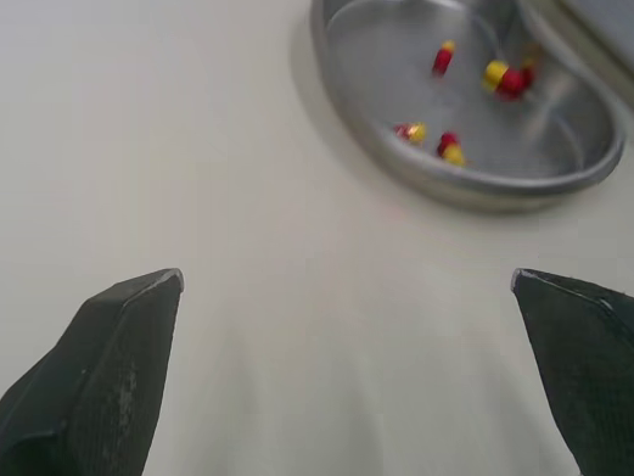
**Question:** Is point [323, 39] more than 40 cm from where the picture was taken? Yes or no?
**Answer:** No.

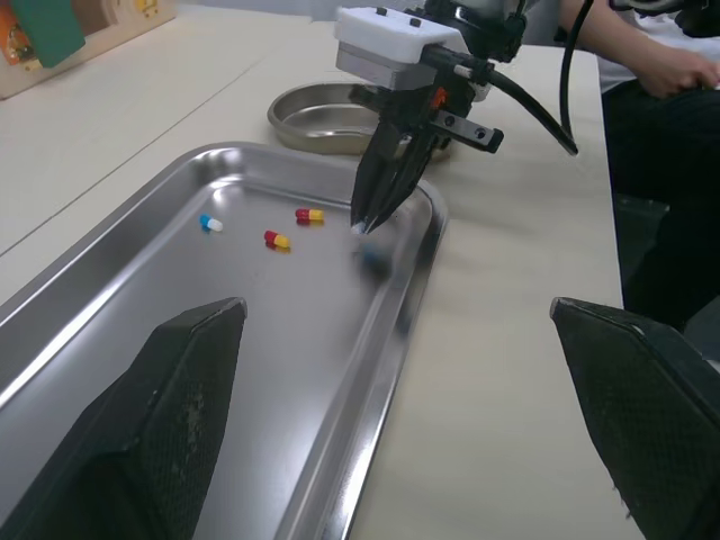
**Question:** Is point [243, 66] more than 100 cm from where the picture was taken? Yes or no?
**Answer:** No.

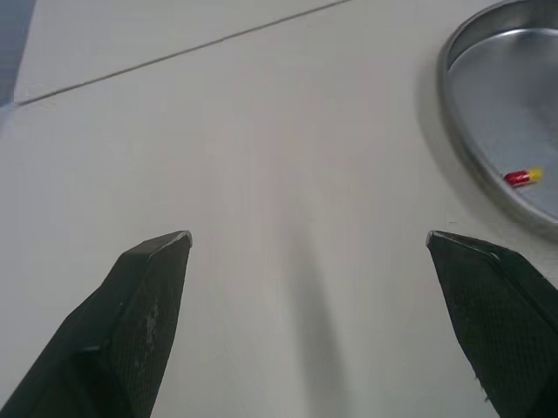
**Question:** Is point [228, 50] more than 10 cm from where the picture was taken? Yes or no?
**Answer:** Yes.

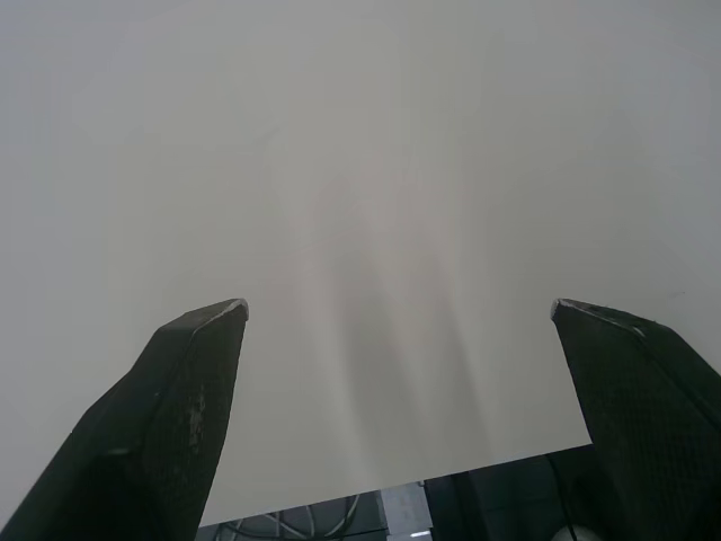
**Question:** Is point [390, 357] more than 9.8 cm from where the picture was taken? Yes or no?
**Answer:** Yes.

